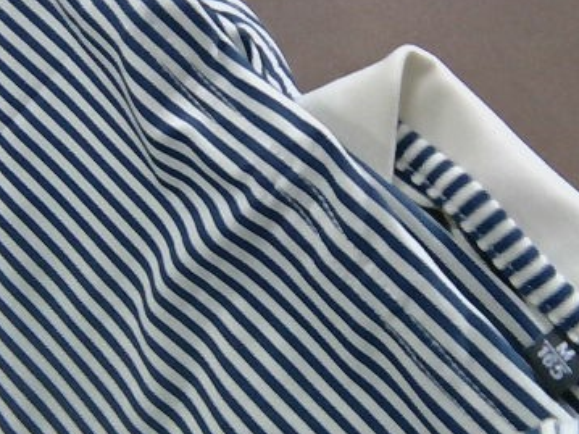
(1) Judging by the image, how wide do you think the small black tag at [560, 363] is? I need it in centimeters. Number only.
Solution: 1.2
